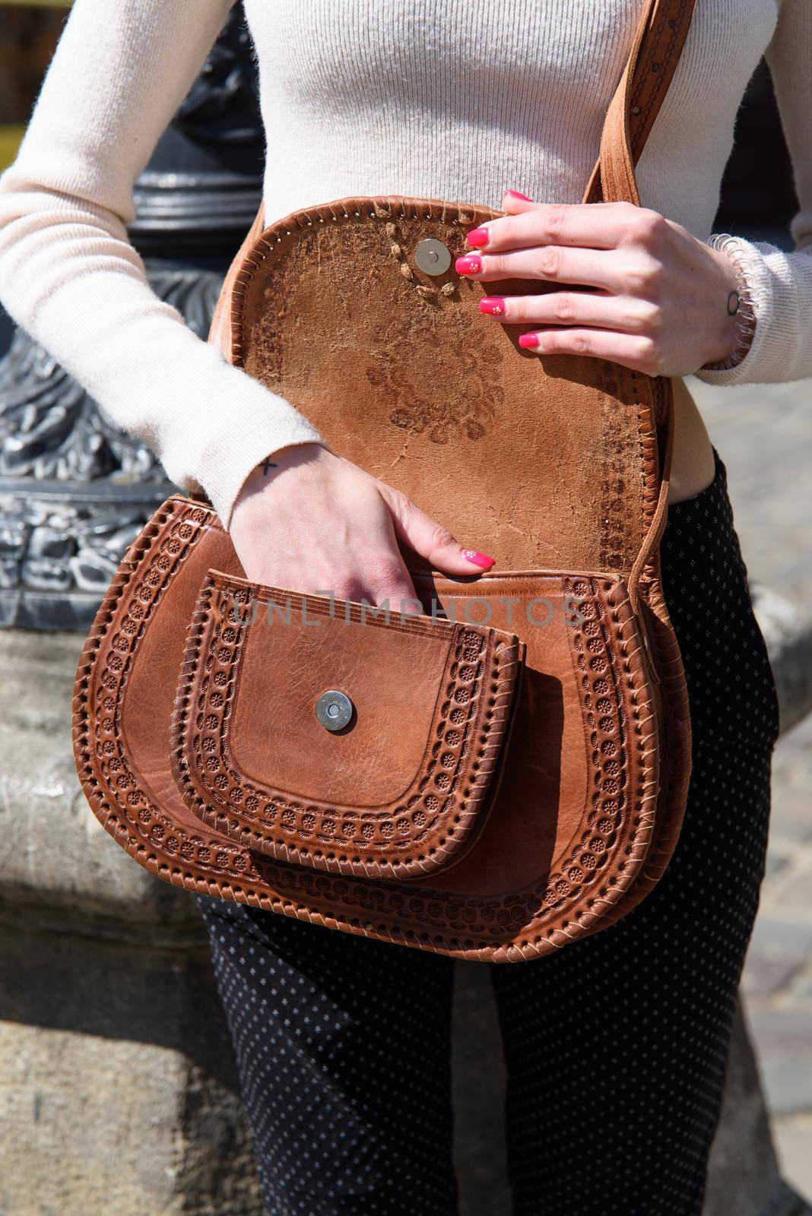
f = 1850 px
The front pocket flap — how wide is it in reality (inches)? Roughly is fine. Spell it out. six inches
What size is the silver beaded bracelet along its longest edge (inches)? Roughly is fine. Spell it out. two inches
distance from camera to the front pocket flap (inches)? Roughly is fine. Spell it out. thirty-two inches
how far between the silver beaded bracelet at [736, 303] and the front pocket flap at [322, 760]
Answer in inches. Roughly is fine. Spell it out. eleven inches
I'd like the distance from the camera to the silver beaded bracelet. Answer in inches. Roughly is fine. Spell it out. thirty-three inches
